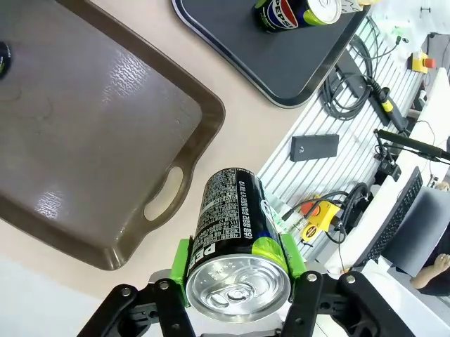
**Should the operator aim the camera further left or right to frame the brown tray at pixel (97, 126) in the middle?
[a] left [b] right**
a

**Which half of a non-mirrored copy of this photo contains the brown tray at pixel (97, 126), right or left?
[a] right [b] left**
b

